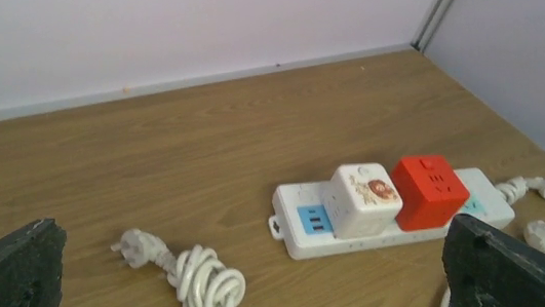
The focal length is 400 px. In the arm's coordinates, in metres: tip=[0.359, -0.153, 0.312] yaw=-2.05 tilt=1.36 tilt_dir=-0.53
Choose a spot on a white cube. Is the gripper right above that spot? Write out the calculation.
White cube: pixel (360, 198)
Where the gripper would land: below the image
Gap right in the image: about 0.155 m
Gap up in the image: about 0.194 m
Image right, in the arm's axes = (cos(yaw), sin(yaw)) = (cos(-2.05), sin(-2.05)) = (-0.461, -0.887)
Image up, in the arm's axes = (-sin(yaw), cos(yaw)) = (0.887, -0.461)
Move = gap right * image right + gap up * image up = 0.155 * (-0.461, -0.887) + 0.194 * (0.887, -0.461) = (0.101, -0.227) m
New position = tip + move = (0.359, -0.153) + (0.101, -0.227) = (0.460, -0.380) m
Distance to move = sqrt(0.101^2 + (-0.227)^2) = 0.248 m
Lined up (within 0.02 m)? 0.248 >= 0.02, so no
